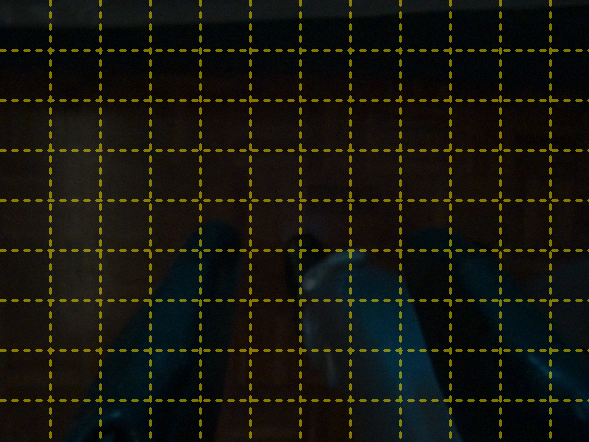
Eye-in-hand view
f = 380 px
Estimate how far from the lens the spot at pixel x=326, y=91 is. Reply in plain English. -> 65.7 cm.
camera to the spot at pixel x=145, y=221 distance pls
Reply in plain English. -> Depth: 64.4 cm.
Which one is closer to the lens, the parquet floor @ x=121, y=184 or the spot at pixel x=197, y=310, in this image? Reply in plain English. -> The spot at pixel x=197, y=310 is nearer the lens.
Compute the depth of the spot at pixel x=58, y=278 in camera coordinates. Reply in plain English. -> 64.3 cm, roughly.
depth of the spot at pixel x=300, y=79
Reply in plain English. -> 65.1 cm.
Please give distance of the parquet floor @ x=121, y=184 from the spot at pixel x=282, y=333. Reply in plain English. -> My estimate is 39.0 cm.
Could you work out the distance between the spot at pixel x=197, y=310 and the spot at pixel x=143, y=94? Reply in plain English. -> 66.5 cm
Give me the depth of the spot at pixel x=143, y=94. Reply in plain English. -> 63.2 cm from the camera.
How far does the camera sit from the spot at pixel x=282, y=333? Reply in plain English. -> Its depth is about 66.9 cm.
